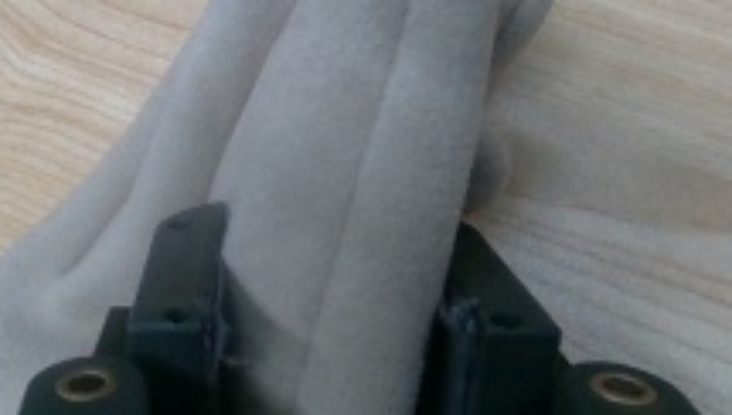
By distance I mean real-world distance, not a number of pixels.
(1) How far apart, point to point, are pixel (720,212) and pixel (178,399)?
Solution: Around 9.3 centimeters, point to point.
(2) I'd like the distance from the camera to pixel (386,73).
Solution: Roughly 8.3 centimeters from the viewpoint.
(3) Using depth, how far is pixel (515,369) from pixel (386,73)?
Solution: The distance is about 3.4 centimeters.
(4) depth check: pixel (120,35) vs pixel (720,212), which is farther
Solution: Pixel (120,35), I'd say.
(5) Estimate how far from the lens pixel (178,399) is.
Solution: It's roughly 7.3 centimeters from the lens.
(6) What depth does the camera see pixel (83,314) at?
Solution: I'd say 11.4 centimeters.
